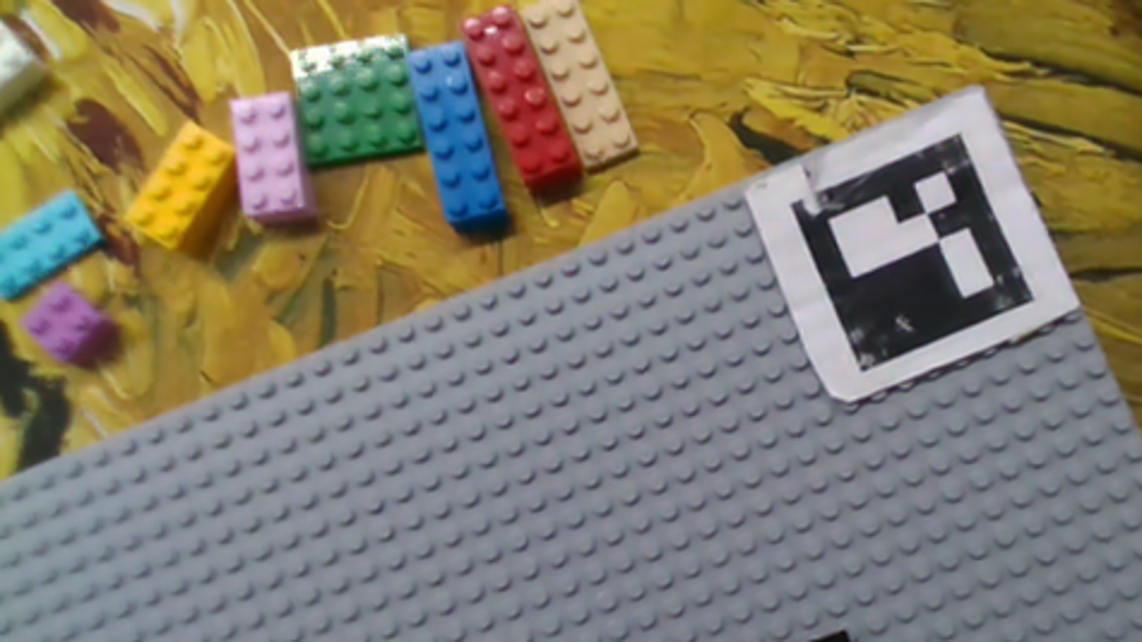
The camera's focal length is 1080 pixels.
If someone looked at this image through the back of the sheet, on which side of the tan brick at pixel (575, 78) would they see the yellow brick at pixel (186, 186), left or right?
=> right
Knock the light-blue brick at pixel (39, 246) into the blue brick at pixel (455, 138): which way does the blue brick at pixel (455, 138) go on camera, right or left?
=> right
The red brick at pixel (522, 97) is not as close as the small purple brick at pixel (70, 323) to which side edge of the photo, right or left?
=> left
Would shoving the yellow brick at pixel (186, 186) rightward bring it closer to the middle of the picture?
=> yes
Which should a helper touch first if told to work through the objects from right to left in this photo, the light-blue brick at pixel (39, 246) or the red brick at pixel (522, 97)?
=> the red brick
In an upside-down mirrored copy of this picture, flipped only top to bottom, which half holds the green brick at pixel (357, 109): left or right?
=> left
